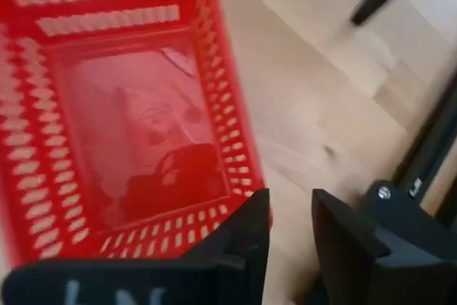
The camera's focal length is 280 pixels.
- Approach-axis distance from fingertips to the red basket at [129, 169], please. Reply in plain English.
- About 7.2 centimetres along the axis.
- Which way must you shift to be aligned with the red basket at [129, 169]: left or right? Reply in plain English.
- The red basket at [129, 169]? left.
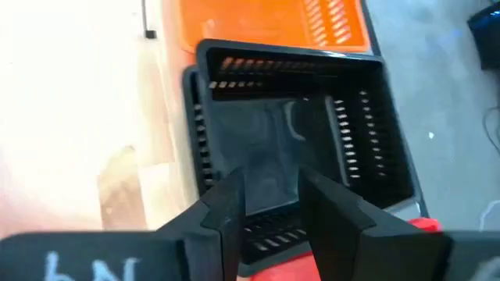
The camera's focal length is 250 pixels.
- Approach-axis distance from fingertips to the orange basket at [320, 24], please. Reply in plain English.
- About 17.5 centimetres along the axis.
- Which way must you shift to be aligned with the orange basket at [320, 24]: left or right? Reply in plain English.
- The orange basket at [320, 24]? right.
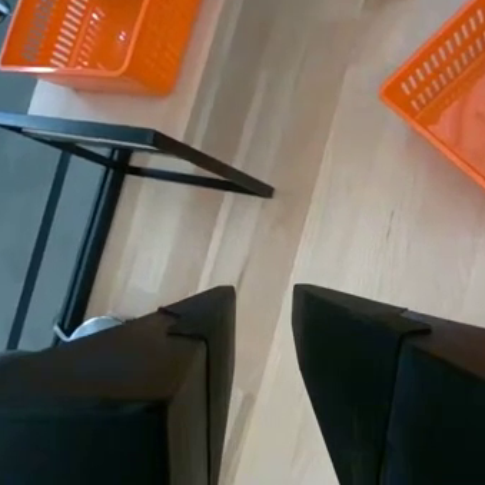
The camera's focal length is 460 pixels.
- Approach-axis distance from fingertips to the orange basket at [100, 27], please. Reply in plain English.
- About 33.9 centimetres along the axis.
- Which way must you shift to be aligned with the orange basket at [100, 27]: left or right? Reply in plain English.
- The orange basket at [100, 27]? left.
